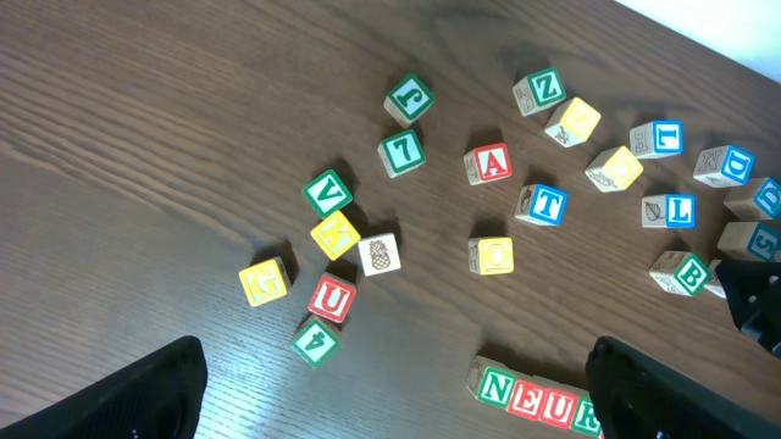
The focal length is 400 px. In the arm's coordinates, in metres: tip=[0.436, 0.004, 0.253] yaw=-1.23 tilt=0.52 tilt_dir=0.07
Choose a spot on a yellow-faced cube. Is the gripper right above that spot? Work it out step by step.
Yellow-faced cube: at (489, 249)
Going straight down, the gripper lands at: (347, 271)
Gap right in the image ≈ 0.119 m
Gap up in the image ≈ 0.021 m
Image right, in the arm's axes = (cos(yaw), sin(yaw)) = (cos(-1.23), sin(-1.23)) = (0.334, -0.942)
Image up, in the arm's axes = (-sin(yaw), cos(yaw)) = (0.942, 0.334)
Move = gap right × image right + gap up × image up = 0.119 × (0.334, -0.942) + 0.021 × (0.942, 0.334) = (0.060, -0.105) m
New position = tip + move = (0.436, 0.004) + (0.060, -0.105) = (0.496, -0.101) m
Distance to move = √(0.060² + (-0.105)²) = 0.121 m
Lined up (within 0.02 m)? 0.121 ≥ 0.02, so no
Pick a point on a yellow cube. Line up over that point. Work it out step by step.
Yellow cube: at (334, 233)
Going straight down, the gripper lands at: (347, 271)
Gap right in the image ≈ -0.011 m
Gap up in the image ≈ 0.034 m
Image right, in the arm's axes = (cos(yaw), sin(yaw)) = (cos(-1.23), sin(-1.23)) = (0.334, -0.942)
Image up, in the arm's axes = (-sin(yaw), cos(yaw)) = (0.942, 0.334)
Move = gap right × image right + gap up × image up = -0.011 × (0.334, -0.942) + 0.034 × (0.942, 0.334) = (0.028, 0.022) m
New position = tip + move = (0.436, 0.004) + (0.028, 0.022) = (0.464, 0.026) m
Distance to move = √(0.028² + 0.022²) = 0.036 m
Already lined up (within 0.02 m)? 0.036 ≥ 0.02, so no
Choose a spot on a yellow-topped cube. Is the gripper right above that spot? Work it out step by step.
Yellow-topped cube: at (576, 117)
Going straight down, the gripper lands at: (347, 271)
Gap right in the image ≈ 0.198 m
Gap up in the image ≈ 0.139 m
Image right, in the arm's axes = (cos(yaw), sin(yaw)) = (cos(-1.23), sin(-1.23)) = (0.334, -0.942)
Image up, in the arm's axes = (-sin(yaw), cos(yaw)) = (0.942, 0.334)
Move = gap right × image right + gap up × image up = 0.198 × (0.334, -0.942) + 0.139 × (0.942, 0.334) = (0.197, -0.140) m
New position = tip + move = (0.436, 0.004) + (0.197, -0.140) = (0.633, -0.136) m
Distance to move = √(0.197² + (-0.140)²) = 0.242 m
Lined up (within 0.02 m)? 0.242 ≥ 0.02, so no
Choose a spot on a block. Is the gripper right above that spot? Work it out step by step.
Block: at (614, 170)
Going straight down, the gripper lands at: (347, 271)
Gap right in the image ≈ 0.234 m
Gap up in the image ≈ 0.094 m
Image right, in the arm's axes = (cos(yaw), sin(yaw)) = (cos(-1.23), sin(-1.23)) = (0.334, -0.942)
Image up, in the arm's axes = (-sin(yaw), cos(yaw)) = (0.942, 0.334)
Move = gap right × image right + gap up × image up = 0.234 × (0.334, -0.942) + 0.094 × (0.942, 0.334) = (0.167, -0.189) m
New position = tip + move = (0.436, 0.004) + (0.167, -0.189) = (0.603, -0.185) m
Distance to move = √(0.167² + (-0.189)²) = 0.252 m
Lined up (within 0.02 m)? 0.252 ≥ 0.02, so no
